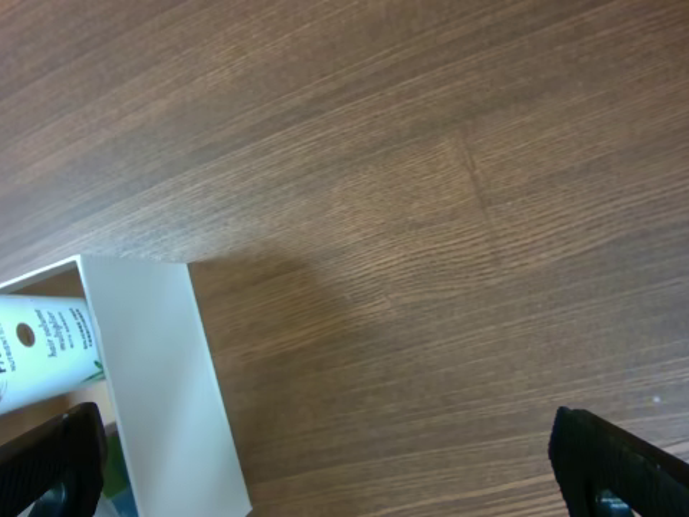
Prompt: Tell me the depth offset from point (685,491) to point (236,331). Roughly is fine. Reply in plain English.
Response: Around 11 inches deeper.

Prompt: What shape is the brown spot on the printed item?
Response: The brown spot is round.

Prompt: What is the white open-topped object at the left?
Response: Box

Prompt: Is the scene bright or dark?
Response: Bright

Prompt: Which is closer to the camera if you compare the container at pixel (158,374) and point (269,441)? Reply in plain English.
Response: The container at pixel (158,374) is the nearer one.

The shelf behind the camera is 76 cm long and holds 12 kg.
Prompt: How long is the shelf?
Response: 76 cm long

Prompt: What is the distance between the camera and point (682,241)? Roughly is fine. Reply in plain English.
Response: Maybe 11 inches.

